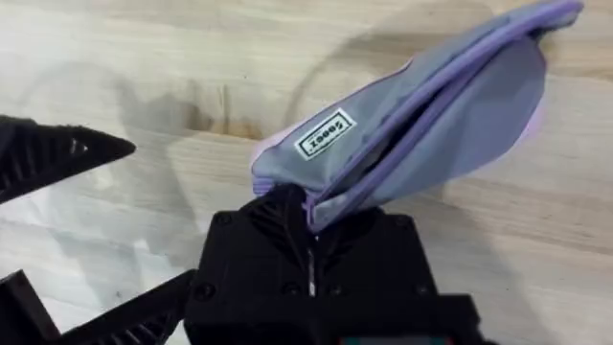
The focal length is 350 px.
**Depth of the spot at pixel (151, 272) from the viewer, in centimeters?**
about 38.0 centimeters

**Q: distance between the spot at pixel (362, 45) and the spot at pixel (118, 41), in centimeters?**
about 23.0 centimeters

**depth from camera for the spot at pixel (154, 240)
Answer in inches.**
about 14.6 inches

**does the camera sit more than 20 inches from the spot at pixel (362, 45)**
no

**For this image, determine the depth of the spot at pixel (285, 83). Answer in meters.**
about 0.313 meters

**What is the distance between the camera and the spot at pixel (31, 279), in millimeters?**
about 412 millimeters

